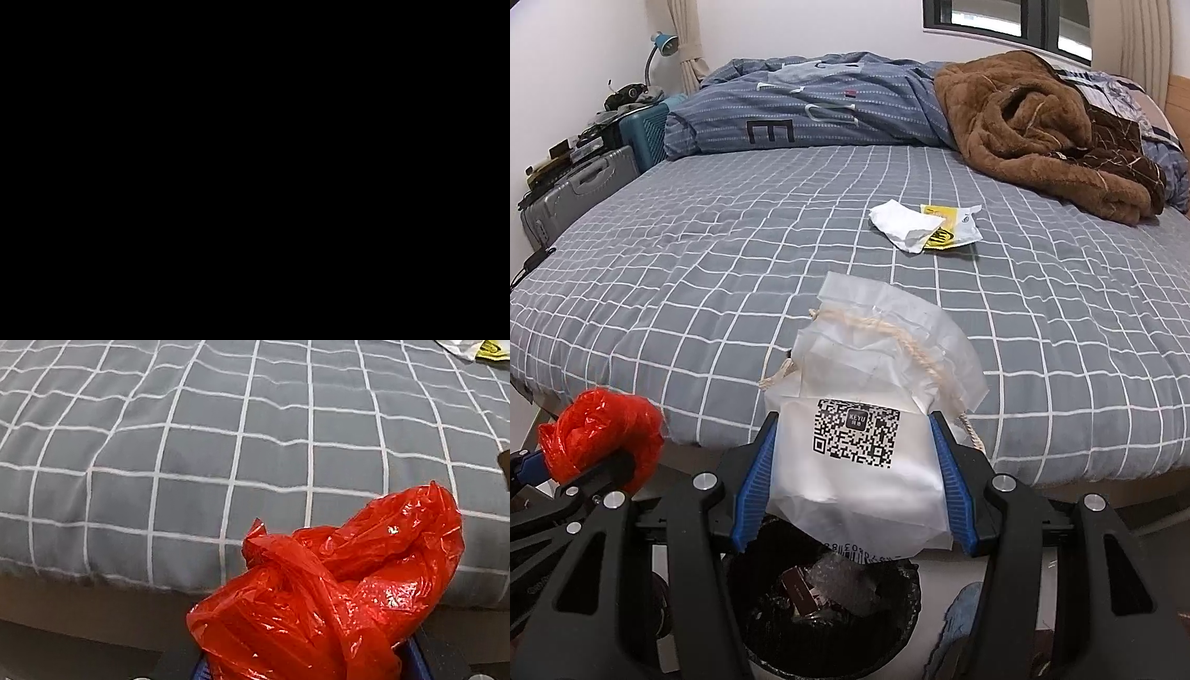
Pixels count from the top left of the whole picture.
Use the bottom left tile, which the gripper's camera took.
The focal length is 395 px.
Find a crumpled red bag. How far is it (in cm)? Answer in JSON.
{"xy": [332, 611], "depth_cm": 8.4}
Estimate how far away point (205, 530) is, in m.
0.232
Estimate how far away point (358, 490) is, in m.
0.245
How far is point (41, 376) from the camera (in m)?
0.272
